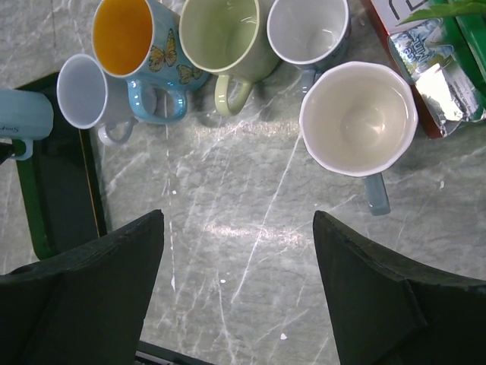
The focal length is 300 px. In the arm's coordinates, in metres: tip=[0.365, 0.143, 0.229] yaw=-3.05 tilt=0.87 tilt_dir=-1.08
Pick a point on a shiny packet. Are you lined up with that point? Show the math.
Shiny packet: at (436, 65)
Going straight down, the gripper lands at: (323, 180)
Gap right in the image ~ 0.101 m
Gap up in the image ~ 0.106 m
Image right, in the arm's axes = (cos(yaw), sin(yaw)) = (cos(-3.05), sin(-3.05)) = (-0.996, -0.091)
Image up, in the arm's axes = (-sin(yaw), cos(yaw)) = (0.091, -0.996)
Move = gap right * image right + gap up * image up = 0.101 * (-0.996, -0.091) + 0.106 * (0.091, -0.996) = (-0.091, -0.115) m
Goal = tip + move = (0.365, 0.143) + (-0.091, -0.115) = (0.274, 0.028) m
Distance to move = sqrt((-0.091)**2 + (-0.115)**2) = 0.147 m
Lined up (within 0.02 m)? 0.147 >= 0.02, so no
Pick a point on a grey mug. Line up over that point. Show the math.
Grey mug: at (307, 26)
Going straight down, the gripper lands at: (323, 180)
Gap right in the image ~ -0.014 m
Gap up in the image ~ 0.161 m
Image right, in the arm's axes = (cos(yaw), sin(yaw)) = (cos(-3.05), sin(-3.05)) = (-0.996, -0.091)
Image up, in the arm's axes = (-sin(yaw), cos(yaw)) = (0.091, -0.996)
Move = gap right * image right + gap up * image up = -0.014 * (-0.996, -0.091) + 0.161 * (0.091, -0.996) = (0.029, -0.159) m
Goal = tip + move = (0.365, 0.143) + (0.029, -0.159) = (0.394, -0.016) m
Distance to move = sqrt(0.029**2 + (-0.159)**2) = 0.162 m
Lined up before moving (within 0.02 m)? 0.162 >= 0.02, so no
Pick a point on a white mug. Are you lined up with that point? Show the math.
White mug: at (358, 118)
Going straight down, the gripper lands at: (323, 180)
Gap right in the image ~ 0.036 m
Gap up in the image ~ 0.068 m
Image right, in the arm's axes = (cos(yaw), sin(yaw)) = (cos(-3.05), sin(-3.05)) = (-0.996, -0.091)
Image up, in the arm's axes = (-sin(yaw), cos(yaw)) = (0.091, -0.996)
Move = gap right * image right + gap up * image up = 0.036 * (-0.996, -0.091) + 0.068 * (0.091, -0.996) = (-0.030, -0.071) m
Goal = tip + move = (0.365, 0.143) + (-0.030, -0.071) = (0.335, 0.072) m
Distance to move = sqrt((-0.030)**2 + (-0.071)**2) = 0.077 m
Lined up (within 0.02 m)? 0.077 >= 0.02, so no
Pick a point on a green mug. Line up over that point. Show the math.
Green mug: at (224, 30)
Going straight down, the gripper lands at: (323, 180)
Gap right in the image ~ -0.109 m
Gap up in the image ~ 0.171 m
Image right, in the arm's axes = (cos(yaw), sin(yaw)) = (cos(-3.05), sin(-3.05)) = (-0.996, -0.091)
Image up, in the arm's axes = (-sin(yaw), cos(yaw)) = (0.091, -0.996)
Move = gap right * image right + gap up * image up = -0.109 * (-0.996, -0.091) + 0.171 * (0.091, -0.996) = (0.124, -0.160) m
Goal = tip + move = (0.365, 0.143) + (0.124, -0.160) = (0.489, -0.017) m
Distance to move = sqrt(0.124**2 + (-0.160)**2) = 0.202 m
Lined up before moving (within 0.02 m)? 0.202 >= 0.02, so no
